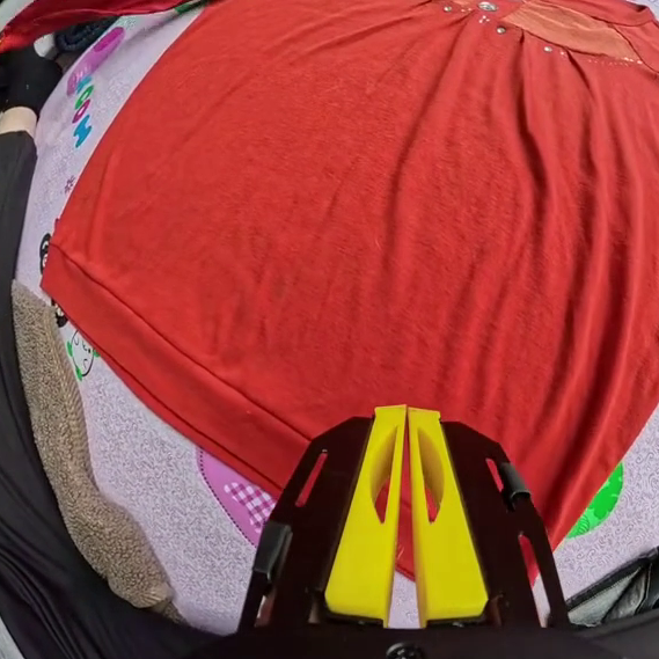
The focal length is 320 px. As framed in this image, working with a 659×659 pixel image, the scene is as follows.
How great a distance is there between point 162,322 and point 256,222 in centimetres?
13.7

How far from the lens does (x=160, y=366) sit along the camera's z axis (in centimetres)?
32.5

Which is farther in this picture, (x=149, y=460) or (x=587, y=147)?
(x=149, y=460)

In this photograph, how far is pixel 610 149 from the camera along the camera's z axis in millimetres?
221

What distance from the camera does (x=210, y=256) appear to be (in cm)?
31.5

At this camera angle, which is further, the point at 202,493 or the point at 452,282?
the point at 202,493

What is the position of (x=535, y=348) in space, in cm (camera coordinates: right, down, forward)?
(16.7, 0.9, 23.1)

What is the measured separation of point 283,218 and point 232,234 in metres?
0.05

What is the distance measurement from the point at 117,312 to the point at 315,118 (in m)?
0.29

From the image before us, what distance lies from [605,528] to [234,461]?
0.39m

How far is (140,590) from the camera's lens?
11.39 inches

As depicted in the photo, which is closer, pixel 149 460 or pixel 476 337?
pixel 476 337

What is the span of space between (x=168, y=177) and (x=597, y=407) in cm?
49.2

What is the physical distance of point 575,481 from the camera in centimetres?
20.3

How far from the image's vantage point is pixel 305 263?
0.29 metres

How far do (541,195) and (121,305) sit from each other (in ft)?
1.43

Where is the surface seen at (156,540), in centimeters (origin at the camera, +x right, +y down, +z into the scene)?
(-24.0, 25.0, 33.9)

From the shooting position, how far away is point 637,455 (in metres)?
0.20

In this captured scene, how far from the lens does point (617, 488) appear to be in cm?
20.1

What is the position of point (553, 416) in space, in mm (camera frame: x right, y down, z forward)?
(185, 66, 221)

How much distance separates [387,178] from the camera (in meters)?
0.27
